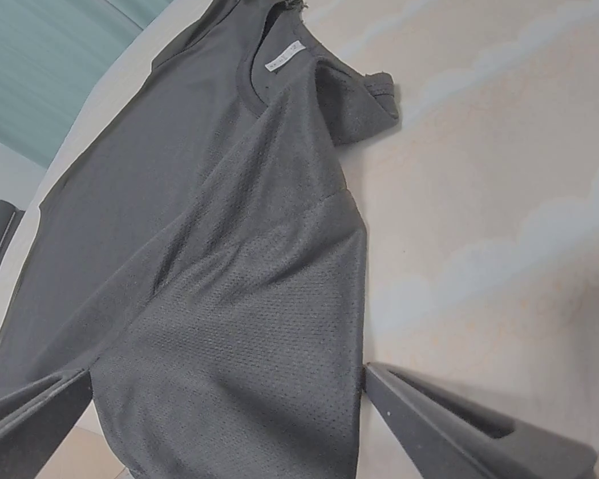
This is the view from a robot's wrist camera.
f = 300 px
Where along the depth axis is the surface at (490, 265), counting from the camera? 9.0 centimetres
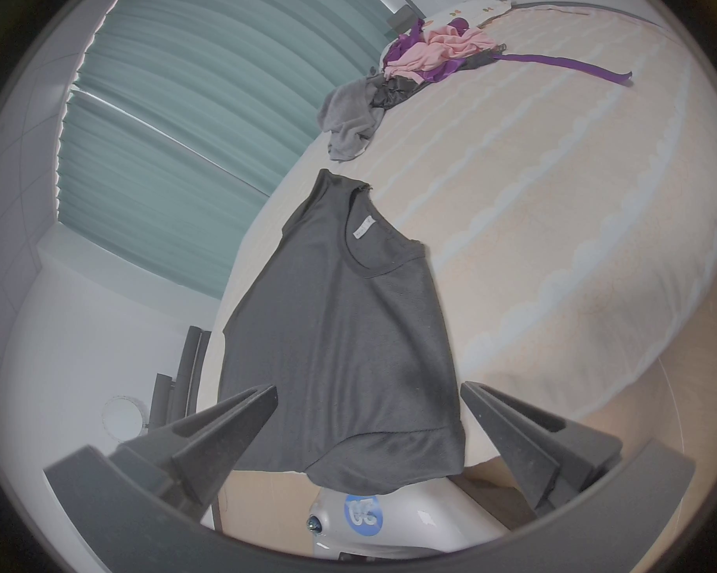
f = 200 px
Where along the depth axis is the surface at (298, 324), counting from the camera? 27.5 centimetres
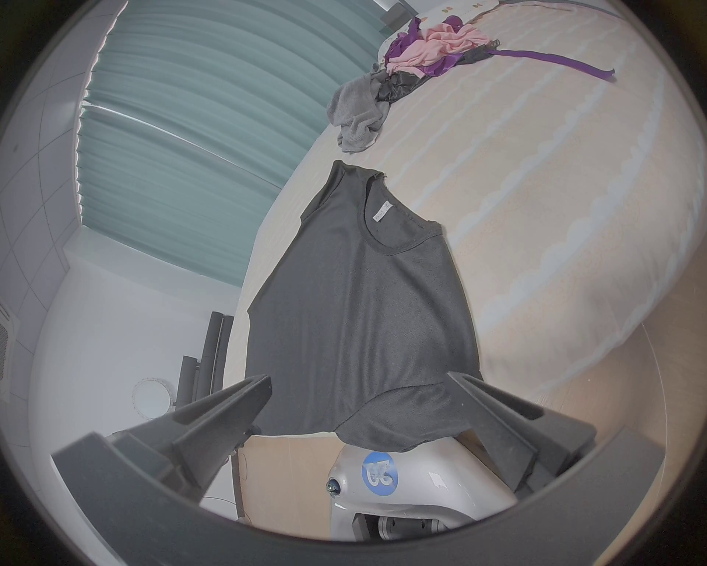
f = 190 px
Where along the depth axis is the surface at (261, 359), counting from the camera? 43.2 centimetres
